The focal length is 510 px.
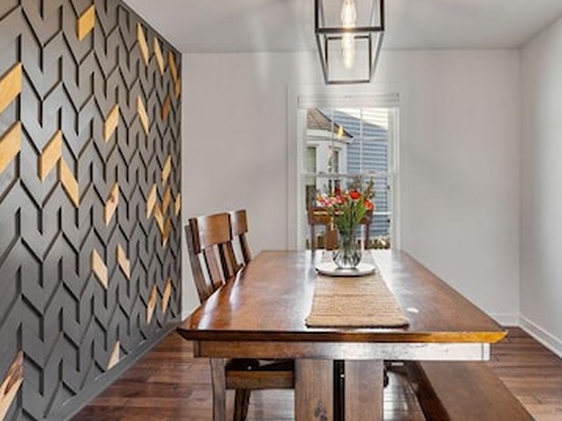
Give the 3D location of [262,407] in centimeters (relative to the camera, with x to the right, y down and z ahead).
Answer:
(-9, 106, 276)

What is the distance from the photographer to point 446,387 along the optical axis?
1874mm

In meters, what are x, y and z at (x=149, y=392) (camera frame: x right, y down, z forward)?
(-0.75, 1.04, 3.02)

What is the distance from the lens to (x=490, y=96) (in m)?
4.25

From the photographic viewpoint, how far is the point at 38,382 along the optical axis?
243 centimetres

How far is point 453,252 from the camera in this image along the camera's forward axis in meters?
4.35

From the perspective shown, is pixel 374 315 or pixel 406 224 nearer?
pixel 374 315

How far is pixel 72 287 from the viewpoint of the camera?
2.71m

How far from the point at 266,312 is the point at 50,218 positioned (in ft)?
4.50

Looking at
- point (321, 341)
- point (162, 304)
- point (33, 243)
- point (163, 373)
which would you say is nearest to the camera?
point (321, 341)

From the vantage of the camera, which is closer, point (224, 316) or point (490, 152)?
point (224, 316)

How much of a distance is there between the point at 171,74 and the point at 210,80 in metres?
0.37

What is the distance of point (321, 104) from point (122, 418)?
2.90 m

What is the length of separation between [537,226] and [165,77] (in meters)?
3.21

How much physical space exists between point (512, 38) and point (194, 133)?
279 centimetres

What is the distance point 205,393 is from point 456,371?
1530 millimetres

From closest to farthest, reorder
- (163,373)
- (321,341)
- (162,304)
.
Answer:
1. (321,341)
2. (163,373)
3. (162,304)

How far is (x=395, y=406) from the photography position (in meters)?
2.68

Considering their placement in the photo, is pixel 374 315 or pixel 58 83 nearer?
pixel 374 315

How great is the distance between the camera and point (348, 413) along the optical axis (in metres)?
1.75

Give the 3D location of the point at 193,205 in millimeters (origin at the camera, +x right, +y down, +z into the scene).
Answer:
(-761, -44, 4564)

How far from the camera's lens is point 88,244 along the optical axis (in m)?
2.87

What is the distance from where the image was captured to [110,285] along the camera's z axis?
3.15 metres
